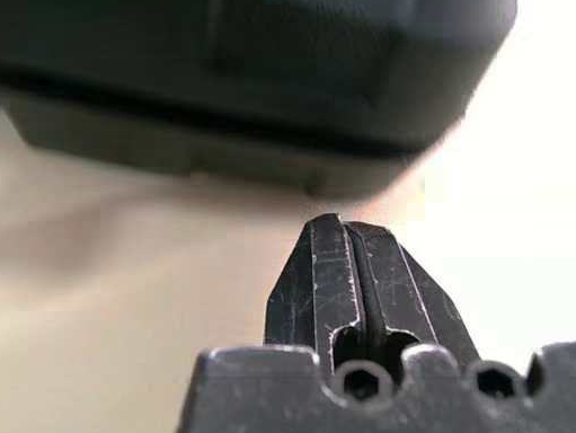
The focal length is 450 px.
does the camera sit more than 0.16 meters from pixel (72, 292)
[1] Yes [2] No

[2] No

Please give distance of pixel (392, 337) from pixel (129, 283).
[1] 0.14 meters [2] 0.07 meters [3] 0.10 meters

[2] 0.07 meters

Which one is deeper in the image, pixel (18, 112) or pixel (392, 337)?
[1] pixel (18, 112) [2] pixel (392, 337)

[1] pixel (18, 112)

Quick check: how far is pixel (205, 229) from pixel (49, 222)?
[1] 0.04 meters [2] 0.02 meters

[1] 0.04 meters

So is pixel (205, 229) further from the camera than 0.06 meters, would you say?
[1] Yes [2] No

[1] Yes

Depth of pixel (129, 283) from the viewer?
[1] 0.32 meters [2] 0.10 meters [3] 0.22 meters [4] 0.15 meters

[2] 0.10 meters

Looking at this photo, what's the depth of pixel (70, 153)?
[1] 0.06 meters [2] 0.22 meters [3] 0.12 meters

[3] 0.12 meters

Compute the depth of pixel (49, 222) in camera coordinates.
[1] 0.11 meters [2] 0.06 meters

[1] 0.11 meters

